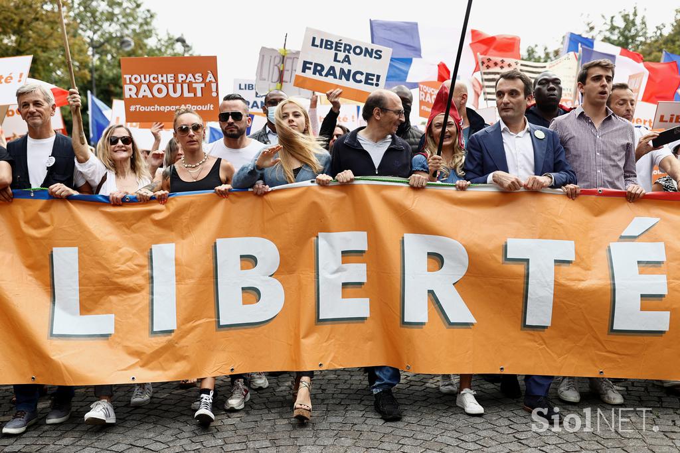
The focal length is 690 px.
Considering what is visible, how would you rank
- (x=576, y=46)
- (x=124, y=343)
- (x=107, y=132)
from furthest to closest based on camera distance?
(x=576, y=46) > (x=107, y=132) > (x=124, y=343)

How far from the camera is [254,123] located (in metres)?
11.6

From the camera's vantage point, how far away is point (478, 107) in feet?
42.6

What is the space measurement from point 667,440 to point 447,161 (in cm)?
270

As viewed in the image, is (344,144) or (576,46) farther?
(576,46)

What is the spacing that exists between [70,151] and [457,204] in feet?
9.65

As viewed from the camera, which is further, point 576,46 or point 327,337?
point 576,46

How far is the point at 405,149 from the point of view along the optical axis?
5.26 metres

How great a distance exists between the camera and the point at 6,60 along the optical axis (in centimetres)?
834

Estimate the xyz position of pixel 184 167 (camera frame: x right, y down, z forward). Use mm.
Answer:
(-1193, -453, 5273)

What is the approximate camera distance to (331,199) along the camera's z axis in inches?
197

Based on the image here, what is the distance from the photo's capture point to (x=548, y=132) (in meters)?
5.11

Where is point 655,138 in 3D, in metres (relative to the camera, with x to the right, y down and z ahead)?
(2.51, -0.70, 5.48)

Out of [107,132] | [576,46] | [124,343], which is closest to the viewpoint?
[124,343]

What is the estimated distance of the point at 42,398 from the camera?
5.46 m

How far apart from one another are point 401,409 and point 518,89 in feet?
8.12

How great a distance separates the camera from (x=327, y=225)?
4.97 m

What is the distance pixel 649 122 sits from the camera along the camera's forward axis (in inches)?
453

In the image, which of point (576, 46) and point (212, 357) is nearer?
point (212, 357)

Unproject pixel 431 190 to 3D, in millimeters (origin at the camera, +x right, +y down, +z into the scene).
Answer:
(668, -260, 5000)

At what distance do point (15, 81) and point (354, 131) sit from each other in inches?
201

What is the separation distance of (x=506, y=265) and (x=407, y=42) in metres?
9.29

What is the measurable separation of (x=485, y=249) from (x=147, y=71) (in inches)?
211
